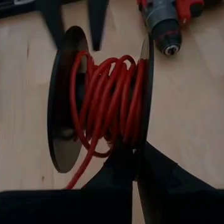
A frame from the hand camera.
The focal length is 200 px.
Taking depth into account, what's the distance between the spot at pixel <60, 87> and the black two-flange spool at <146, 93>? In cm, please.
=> Just about 4.0 centimeters.
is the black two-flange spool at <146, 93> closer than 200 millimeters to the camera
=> Yes
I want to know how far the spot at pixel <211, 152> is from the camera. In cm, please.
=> About 25.7 centimeters from the camera.
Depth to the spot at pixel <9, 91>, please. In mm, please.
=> It's about 346 millimeters away.
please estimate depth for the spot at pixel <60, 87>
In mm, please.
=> Estimated at 96 millimeters.
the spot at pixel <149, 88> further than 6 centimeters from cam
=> Yes
